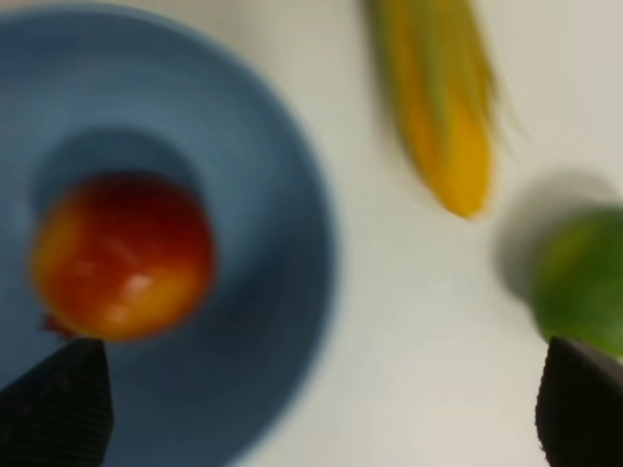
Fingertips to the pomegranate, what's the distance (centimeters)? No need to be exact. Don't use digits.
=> Fourteen centimetres.
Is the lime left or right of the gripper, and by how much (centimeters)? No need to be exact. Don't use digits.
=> Thirteen centimetres to the right.
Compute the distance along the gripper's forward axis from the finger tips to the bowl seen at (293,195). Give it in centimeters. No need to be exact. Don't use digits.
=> Fifteen centimetres.
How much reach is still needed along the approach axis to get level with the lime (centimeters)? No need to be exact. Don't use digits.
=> Fourteen centimetres.
